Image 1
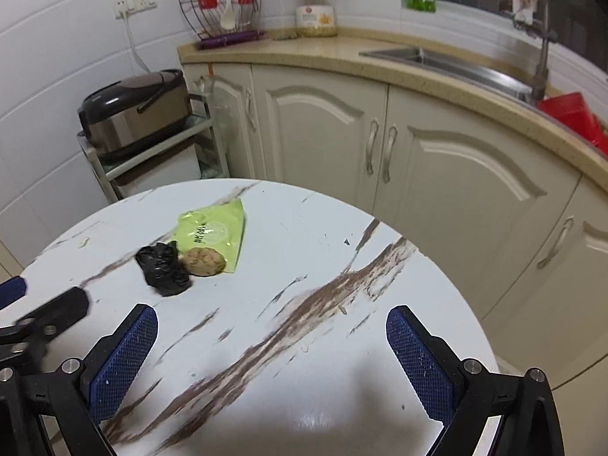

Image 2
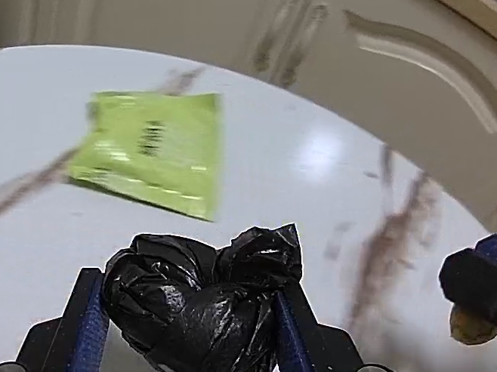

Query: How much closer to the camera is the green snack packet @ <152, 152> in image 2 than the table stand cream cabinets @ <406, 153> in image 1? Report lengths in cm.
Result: 24.9 cm
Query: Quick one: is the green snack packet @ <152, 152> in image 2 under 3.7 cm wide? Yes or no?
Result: no
